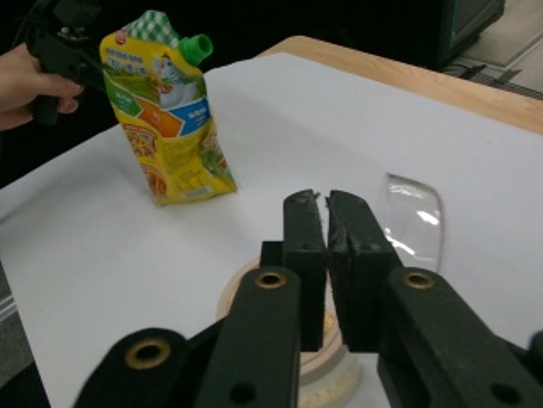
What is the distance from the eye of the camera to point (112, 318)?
346 mm

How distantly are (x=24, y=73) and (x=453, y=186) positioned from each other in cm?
45.2

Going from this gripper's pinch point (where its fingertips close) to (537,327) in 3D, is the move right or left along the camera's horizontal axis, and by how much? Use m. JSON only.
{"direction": "right", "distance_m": 0.174}

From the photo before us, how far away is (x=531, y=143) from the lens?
1.202 ft

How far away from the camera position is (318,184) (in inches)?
15.72

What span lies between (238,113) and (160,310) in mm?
304

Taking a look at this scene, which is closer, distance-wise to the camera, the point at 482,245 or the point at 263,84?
the point at 482,245

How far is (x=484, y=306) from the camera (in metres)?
0.269

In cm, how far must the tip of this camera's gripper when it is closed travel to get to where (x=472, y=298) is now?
22.6

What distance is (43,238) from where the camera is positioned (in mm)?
444

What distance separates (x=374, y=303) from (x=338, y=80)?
0.507 metres

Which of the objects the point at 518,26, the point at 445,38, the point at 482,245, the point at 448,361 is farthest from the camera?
the point at 518,26

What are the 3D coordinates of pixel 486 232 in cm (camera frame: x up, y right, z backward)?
(-2.4, 18.8, -31.0)

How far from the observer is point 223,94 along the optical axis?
0.581 metres

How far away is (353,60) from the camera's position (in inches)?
23.78

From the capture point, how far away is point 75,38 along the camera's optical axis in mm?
396

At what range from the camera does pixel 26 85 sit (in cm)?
39.5

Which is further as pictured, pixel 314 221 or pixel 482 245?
pixel 482 245

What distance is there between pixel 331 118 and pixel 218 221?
20.4cm

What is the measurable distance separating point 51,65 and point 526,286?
475 millimetres

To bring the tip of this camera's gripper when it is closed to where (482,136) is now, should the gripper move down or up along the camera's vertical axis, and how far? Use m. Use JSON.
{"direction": "up", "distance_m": 0.080}

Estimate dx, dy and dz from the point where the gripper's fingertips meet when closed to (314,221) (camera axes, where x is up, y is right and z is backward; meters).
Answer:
(0.002, -0.005, 0.023)

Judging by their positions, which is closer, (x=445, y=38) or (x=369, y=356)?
(x=369, y=356)

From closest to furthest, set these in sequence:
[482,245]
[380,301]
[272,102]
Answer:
[380,301] → [482,245] → [272,102]

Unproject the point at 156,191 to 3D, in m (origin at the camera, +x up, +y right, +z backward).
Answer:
(0.014, -0.126, -0.418)

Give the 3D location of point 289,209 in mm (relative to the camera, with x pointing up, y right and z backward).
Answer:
(-2, 5, -96)

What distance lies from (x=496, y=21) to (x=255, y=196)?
6.419ft
